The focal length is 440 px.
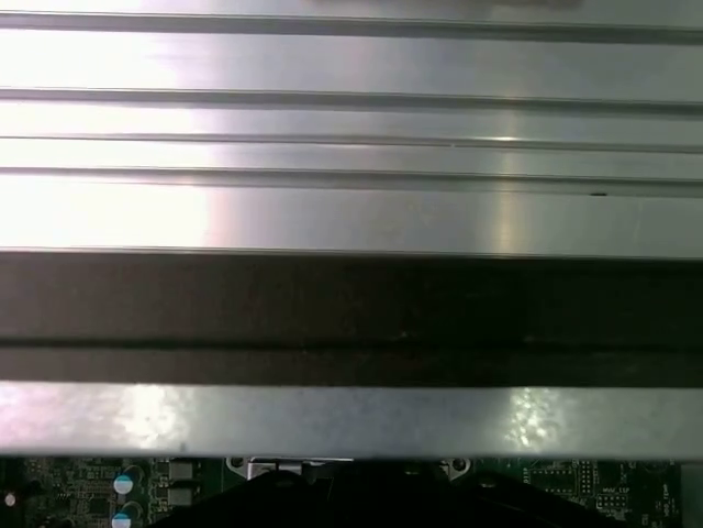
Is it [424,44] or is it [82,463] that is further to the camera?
[424,44]

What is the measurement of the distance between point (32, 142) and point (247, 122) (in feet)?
0.355

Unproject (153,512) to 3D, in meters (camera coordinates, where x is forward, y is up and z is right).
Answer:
(0.181, -0.102, -0.082)

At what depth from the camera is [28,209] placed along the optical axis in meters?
0.209

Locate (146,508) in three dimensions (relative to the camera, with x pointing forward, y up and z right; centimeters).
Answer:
(18.2, -10.1, -8.5)

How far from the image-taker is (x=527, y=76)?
220mm

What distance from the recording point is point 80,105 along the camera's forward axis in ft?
0.715

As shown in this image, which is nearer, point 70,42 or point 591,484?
point 591,484

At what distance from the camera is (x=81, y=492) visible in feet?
0.598

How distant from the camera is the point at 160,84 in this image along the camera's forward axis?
0.716 feet

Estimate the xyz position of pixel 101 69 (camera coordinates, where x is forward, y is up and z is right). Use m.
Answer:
(0.219, 0.101, -0.126)

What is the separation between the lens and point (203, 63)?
0.720ft

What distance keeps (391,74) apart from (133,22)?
134 millimetres

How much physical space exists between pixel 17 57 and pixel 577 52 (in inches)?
11.23

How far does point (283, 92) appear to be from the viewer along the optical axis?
21.9 cm

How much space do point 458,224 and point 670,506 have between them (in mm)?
151

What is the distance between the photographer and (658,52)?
0.220 m

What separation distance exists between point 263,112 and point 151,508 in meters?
0.187

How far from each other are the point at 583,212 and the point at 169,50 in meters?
0.220

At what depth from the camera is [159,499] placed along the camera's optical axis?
0.182 meters
